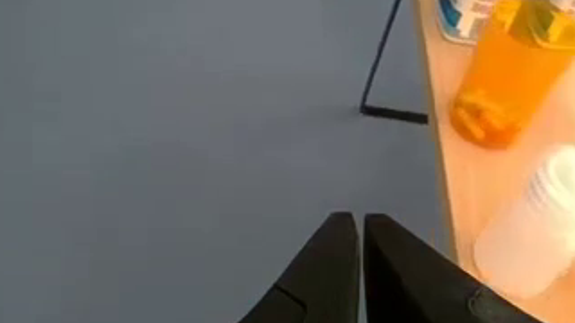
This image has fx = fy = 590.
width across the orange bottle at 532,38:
0.037 m.
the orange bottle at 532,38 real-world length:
0.072 m.
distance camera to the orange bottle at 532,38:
0.253 m.
